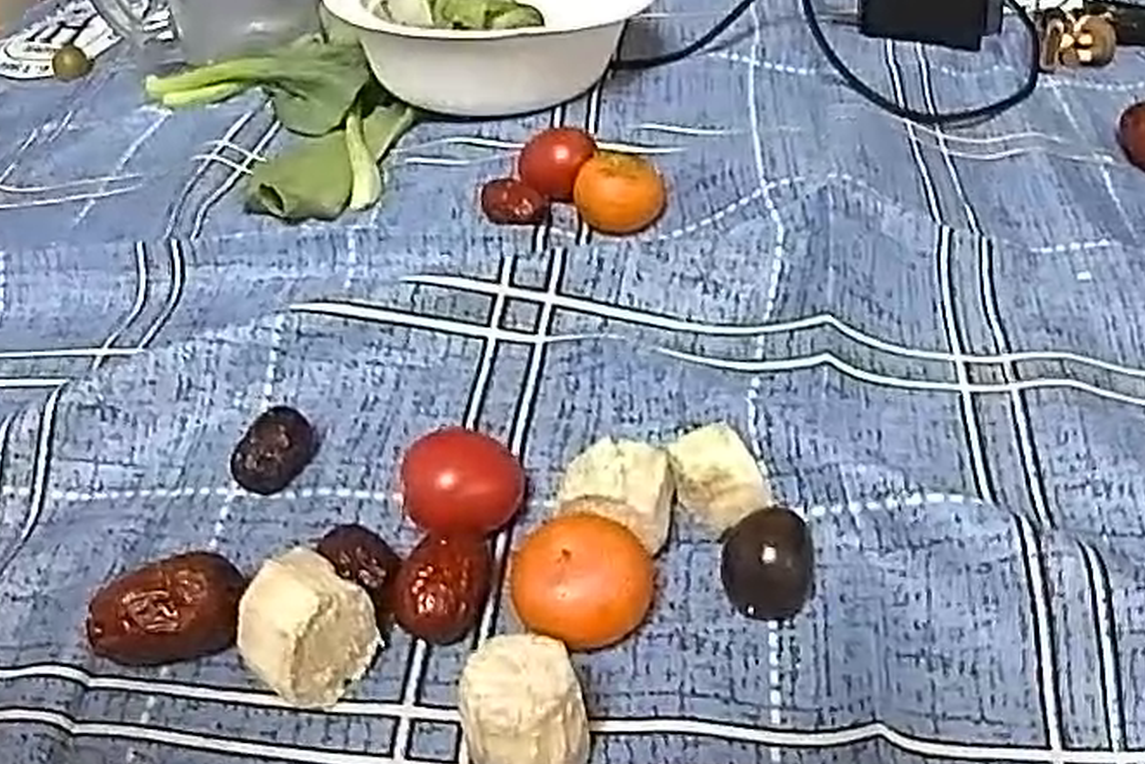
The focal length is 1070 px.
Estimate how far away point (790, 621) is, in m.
0.262
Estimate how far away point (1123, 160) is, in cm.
42.2
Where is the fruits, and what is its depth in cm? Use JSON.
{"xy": [468, 572], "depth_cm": 25.9}
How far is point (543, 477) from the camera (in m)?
0.299
